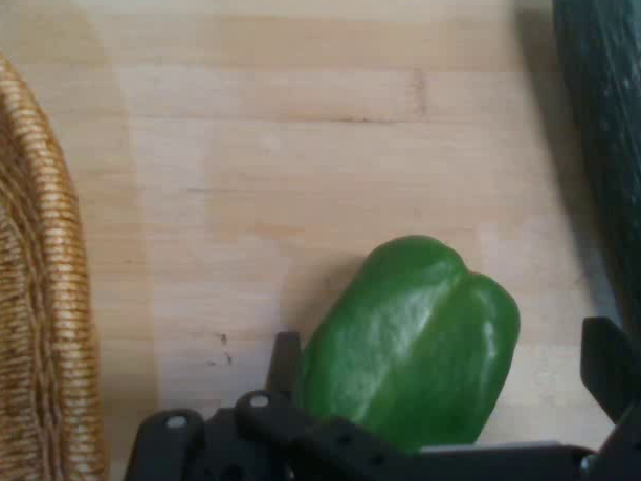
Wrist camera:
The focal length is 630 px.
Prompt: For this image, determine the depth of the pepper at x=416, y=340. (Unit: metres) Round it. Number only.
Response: 0.21

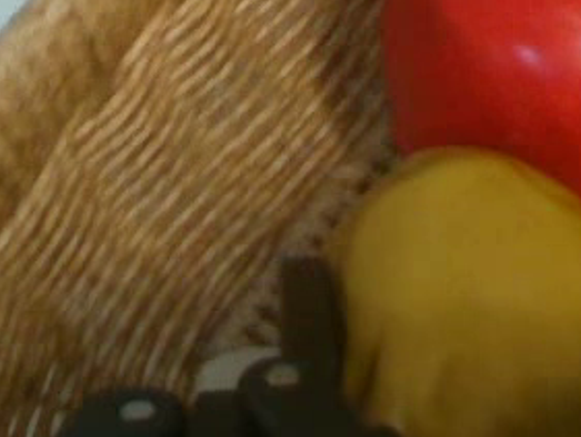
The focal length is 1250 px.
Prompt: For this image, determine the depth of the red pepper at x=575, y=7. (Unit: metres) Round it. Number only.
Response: 0.20

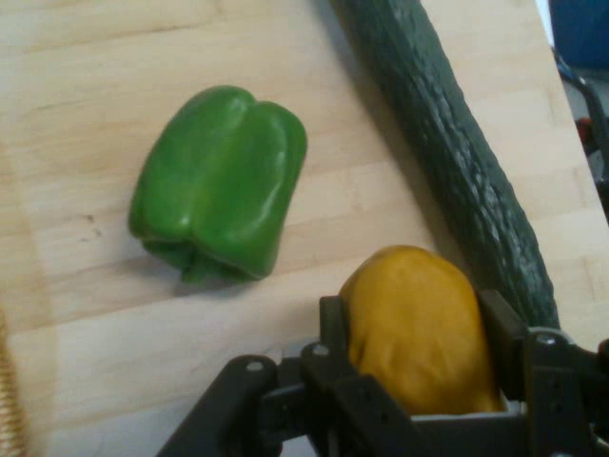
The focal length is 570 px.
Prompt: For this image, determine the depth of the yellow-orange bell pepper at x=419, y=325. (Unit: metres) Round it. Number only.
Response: 0.17

